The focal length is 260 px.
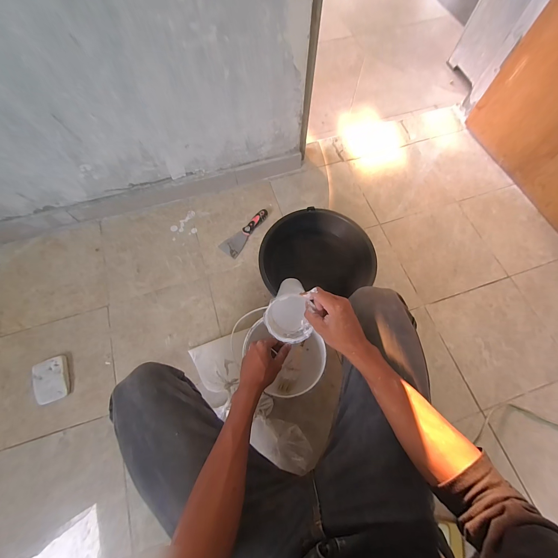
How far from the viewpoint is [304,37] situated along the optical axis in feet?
1.97

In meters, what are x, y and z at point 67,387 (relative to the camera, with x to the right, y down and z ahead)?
(-0.534, 0.274, 0.665)

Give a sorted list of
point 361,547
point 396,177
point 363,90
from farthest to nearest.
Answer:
1. point 363,90
2. point 396,177
3. point 361,547

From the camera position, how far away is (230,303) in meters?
0.77

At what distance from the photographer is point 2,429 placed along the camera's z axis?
0.64 m

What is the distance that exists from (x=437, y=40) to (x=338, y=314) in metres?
1.63

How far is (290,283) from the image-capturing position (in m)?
0.57

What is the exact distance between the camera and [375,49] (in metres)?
1.27

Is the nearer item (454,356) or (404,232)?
(454,356)

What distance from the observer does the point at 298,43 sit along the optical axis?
61.1 cm

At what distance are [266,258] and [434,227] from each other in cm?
59.4

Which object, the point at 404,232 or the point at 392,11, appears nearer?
the point at 404,232

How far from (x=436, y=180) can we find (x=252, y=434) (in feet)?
3.25

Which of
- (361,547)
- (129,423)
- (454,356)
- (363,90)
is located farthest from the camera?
(363,90)

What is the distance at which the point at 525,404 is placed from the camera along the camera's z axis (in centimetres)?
66.6

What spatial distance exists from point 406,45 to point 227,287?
1489mm

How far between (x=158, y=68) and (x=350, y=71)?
989 mm

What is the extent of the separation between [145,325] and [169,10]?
701mm

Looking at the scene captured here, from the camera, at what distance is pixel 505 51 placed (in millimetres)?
848

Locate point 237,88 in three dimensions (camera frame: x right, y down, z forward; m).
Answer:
(-0.102, -0.473, 0.653)

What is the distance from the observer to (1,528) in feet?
1.92

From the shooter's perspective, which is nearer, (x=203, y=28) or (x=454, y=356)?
(x=203, y=28)

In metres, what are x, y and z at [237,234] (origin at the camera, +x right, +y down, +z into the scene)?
(-0.134, -0.142, 0.844)
